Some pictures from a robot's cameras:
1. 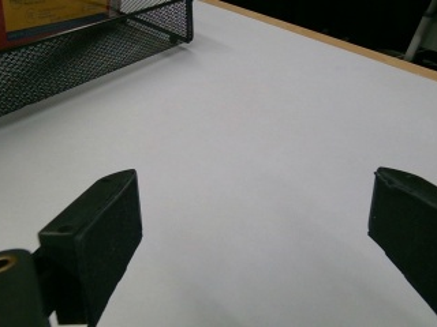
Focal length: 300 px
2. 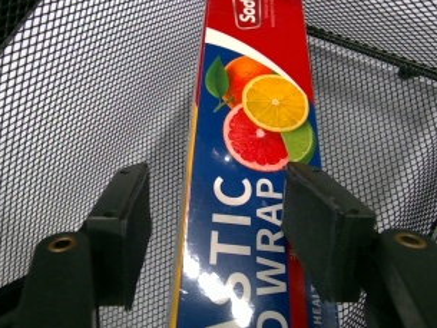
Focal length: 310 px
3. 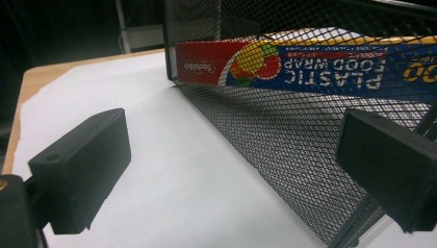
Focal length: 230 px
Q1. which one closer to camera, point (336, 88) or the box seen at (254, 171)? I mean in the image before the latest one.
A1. That would be the box seen at (254, 171).

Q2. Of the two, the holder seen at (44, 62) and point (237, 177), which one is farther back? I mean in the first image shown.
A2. I think the holder seen at (44, 62).

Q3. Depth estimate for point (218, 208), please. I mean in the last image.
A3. About 19.2cm.

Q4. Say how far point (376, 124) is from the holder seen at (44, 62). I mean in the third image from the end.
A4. About 29.4cm, straight-line.

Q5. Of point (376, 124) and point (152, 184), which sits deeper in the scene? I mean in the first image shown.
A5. It would be point (376, 124).

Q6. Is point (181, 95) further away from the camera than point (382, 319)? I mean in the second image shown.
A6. Yes

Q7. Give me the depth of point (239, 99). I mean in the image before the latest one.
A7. Roughly 12.2cm from the viewpoint.

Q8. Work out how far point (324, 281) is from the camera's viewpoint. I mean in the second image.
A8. It's roughly 7.4cm from the lens.

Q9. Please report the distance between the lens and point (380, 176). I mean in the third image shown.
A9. Roughly 7.3cm.

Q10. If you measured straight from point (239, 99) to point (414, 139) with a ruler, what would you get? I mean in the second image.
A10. Looks like 14.8cm.

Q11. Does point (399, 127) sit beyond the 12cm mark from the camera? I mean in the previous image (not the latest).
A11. Yes

